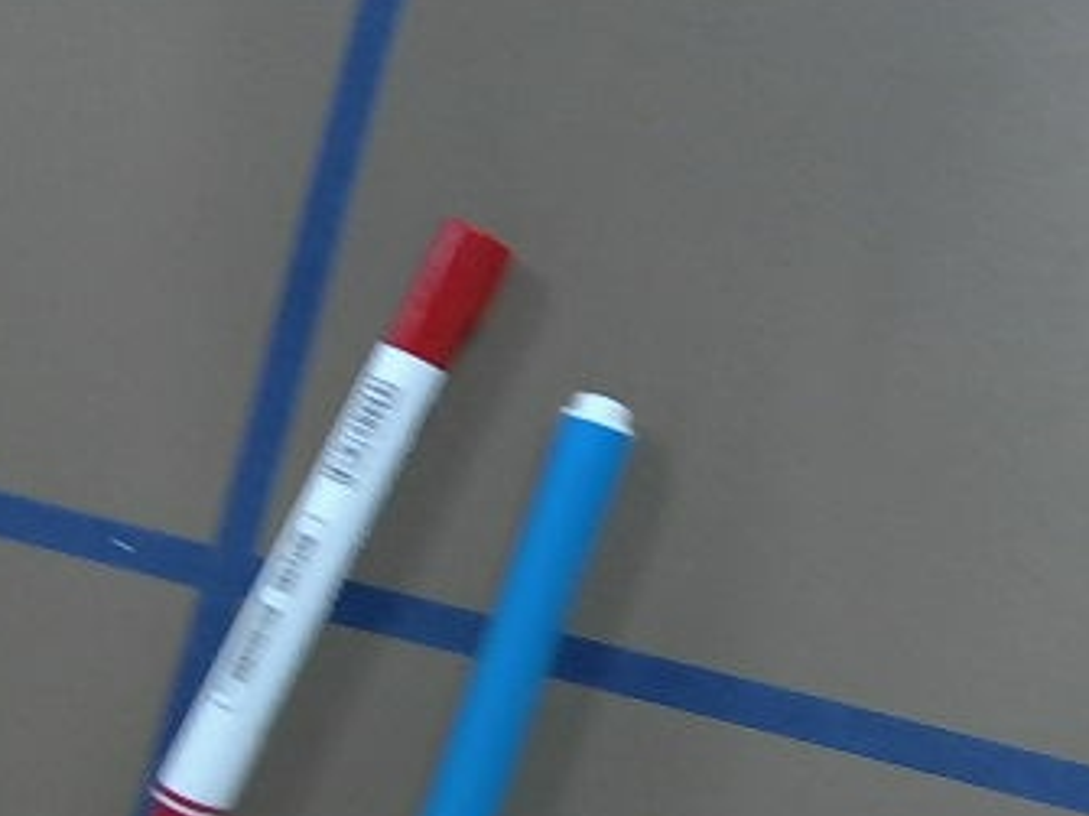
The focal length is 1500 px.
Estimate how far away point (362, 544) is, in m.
0.330
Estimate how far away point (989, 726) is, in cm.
31.8
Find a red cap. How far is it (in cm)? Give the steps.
Location: (466, 264)
Endpoints: (419, 355), (480, 232)
Span in the image = √((480 - 419)² + (355 - 232)²) = 137 px
True span ≈ 2.9 cm
Depth = focal length × true span / span in the image = 1500 × 2.9 / 137 = 31.8 cm
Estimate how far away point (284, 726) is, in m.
0.328
